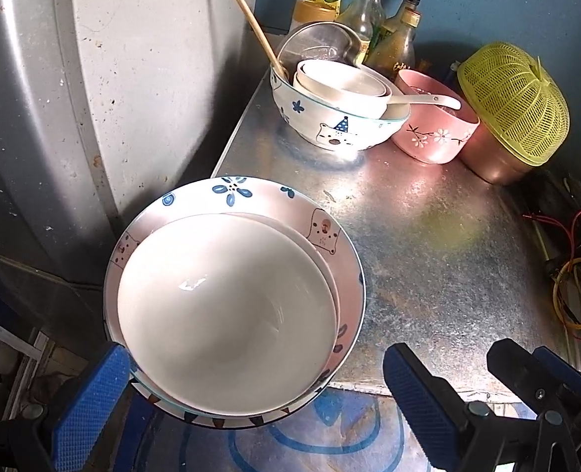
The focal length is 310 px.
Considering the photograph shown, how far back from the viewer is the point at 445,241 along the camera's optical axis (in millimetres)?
365

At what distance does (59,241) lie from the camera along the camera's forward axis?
0.626ft

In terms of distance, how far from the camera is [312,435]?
0.677 ft

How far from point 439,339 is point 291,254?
0.686 feet

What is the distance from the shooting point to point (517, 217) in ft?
1.529

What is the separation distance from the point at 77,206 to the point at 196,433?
0.622ft

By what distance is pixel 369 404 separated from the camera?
23.3 centimetres

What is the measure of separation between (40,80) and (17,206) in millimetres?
108

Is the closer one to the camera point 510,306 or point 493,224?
point 510,306

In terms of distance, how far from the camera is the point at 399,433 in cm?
21.8

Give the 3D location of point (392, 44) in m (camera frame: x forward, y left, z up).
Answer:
(0.424, -0.178, 0.324)

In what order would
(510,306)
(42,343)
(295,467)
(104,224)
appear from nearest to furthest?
(295,467) < (104,224) < (510,306) < (42,343)

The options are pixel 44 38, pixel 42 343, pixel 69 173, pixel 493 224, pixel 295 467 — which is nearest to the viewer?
pixel 44 38

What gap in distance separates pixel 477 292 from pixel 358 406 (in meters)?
0.217

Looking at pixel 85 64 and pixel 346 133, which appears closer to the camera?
pixel 85 64

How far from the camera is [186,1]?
22.1 centimetres

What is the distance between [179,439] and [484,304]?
363mm

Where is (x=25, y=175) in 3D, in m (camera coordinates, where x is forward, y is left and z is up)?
(0.135, 0.163, 0.042)

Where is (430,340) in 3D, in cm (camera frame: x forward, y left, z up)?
(27.6, -14.5, -10.3)

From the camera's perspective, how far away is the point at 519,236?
0.432 meters

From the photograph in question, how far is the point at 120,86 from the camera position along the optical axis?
0.598ft

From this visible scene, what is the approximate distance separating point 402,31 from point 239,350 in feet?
1.727

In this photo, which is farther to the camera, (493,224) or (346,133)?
(493,224)
